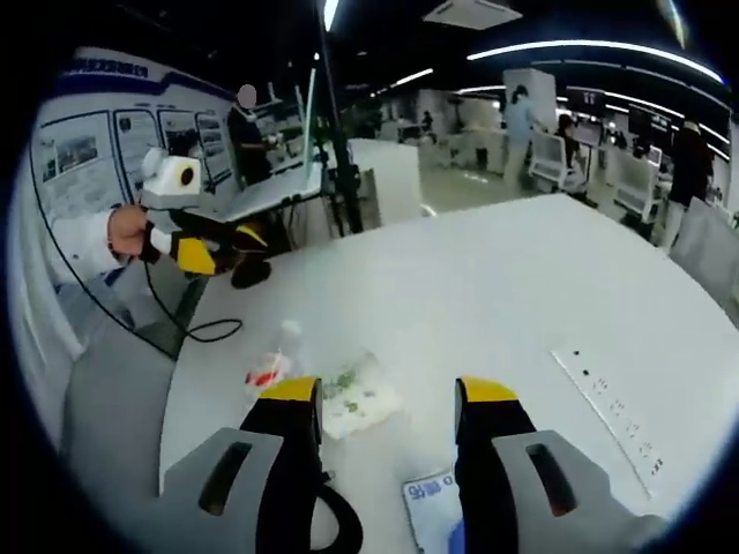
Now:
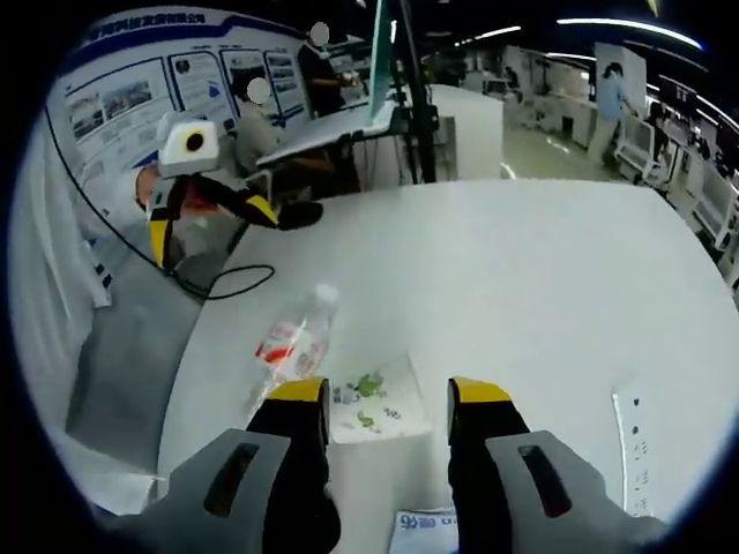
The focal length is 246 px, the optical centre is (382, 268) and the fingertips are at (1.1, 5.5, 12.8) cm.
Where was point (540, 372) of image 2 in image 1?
[486, 350]
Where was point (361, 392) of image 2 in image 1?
[342, 386]
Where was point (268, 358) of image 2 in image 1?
[257, 382]
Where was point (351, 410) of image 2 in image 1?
[337, 401]
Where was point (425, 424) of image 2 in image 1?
[398, 397]
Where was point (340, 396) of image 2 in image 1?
[326, 393]
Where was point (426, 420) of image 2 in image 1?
[398, 394]
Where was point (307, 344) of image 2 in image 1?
[287, 366]
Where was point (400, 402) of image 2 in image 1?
[373, 383]
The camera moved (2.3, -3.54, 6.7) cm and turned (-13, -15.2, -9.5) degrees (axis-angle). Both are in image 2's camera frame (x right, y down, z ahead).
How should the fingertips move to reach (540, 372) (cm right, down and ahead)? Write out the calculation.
Same point in image 1: (486, 350)
Lens distortion: too large to triangulate
Estimated depth: about 19.1 cm
Right of the camera: about 15.7 cm
Down from the camera: about 10.3 cm
Offset = (right, down, depth) - fingertips = (15.7, 10.3, 19.1) - (1.1, 5.5, 12.8) = (14.6, 4.8, 6.3) cm
Between the fingers? no
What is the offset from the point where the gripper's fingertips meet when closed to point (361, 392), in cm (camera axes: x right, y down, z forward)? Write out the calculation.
Same point in image 1: (342, 386)
Lens distortion: small
With the camera's turn undone = (342, 386) rotated by (13, 15.2, 9.5) degrees = (395, 320)
Shift in y = 320 - 392 = -72 px
Pixels from centre = 320 - 268 = 52 px
Depth = (focal length * move down - pixels from centre * move ahead) / shift = (246 * (-3.54) - 52 * 6.7) / (-72) = (-870.84 - 348.4) / (-72) = -1219.24 / (-72) = 16.9 cm
Right of the camera: about -1.6 cm
Down from the camera: about 9.5 cm
Offset = (right, down, depth) - fingertips = (-1.6, 9.5, 16.9) - (1.1, 5.5, 12.8) = (-2.7, 4.0, 4.1) cm
Between the fingers? no
